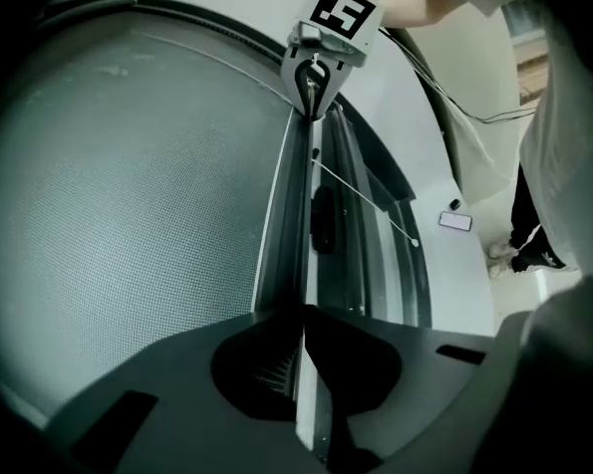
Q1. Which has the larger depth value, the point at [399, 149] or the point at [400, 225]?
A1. point at [400, 225]

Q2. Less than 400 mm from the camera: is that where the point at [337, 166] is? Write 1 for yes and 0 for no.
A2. 1

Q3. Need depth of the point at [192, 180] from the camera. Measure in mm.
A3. 149

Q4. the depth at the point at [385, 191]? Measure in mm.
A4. 735

